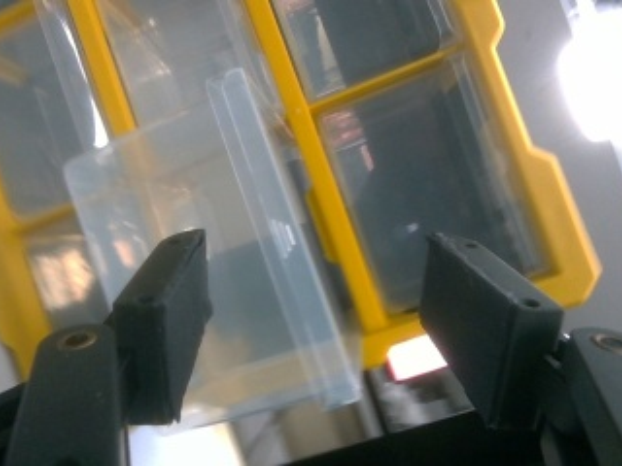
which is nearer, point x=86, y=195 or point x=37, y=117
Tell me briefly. Point x=86, y=195, by the look of it.
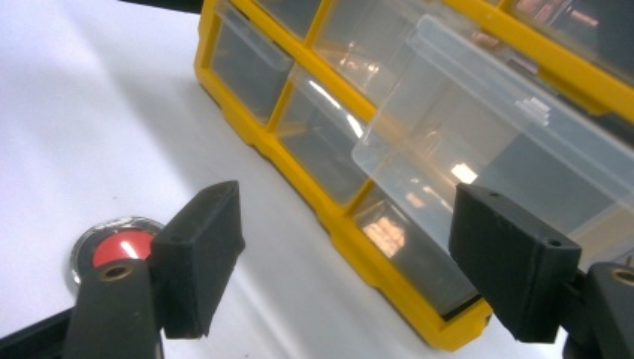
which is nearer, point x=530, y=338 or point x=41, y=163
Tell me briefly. Point x=530, y=338, by the look of it.
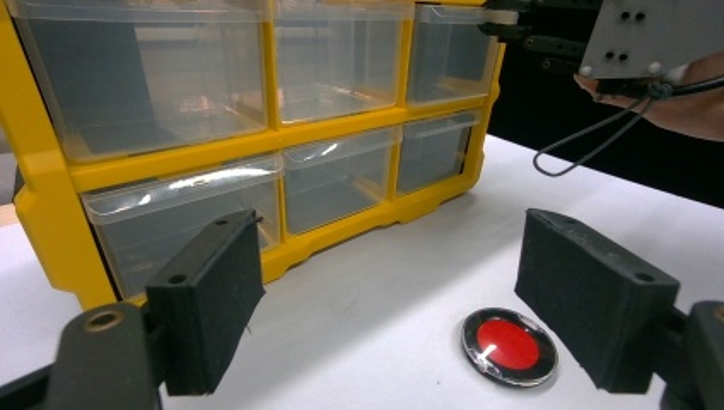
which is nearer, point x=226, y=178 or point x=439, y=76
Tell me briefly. Point x=226, y=178, by the look of it.
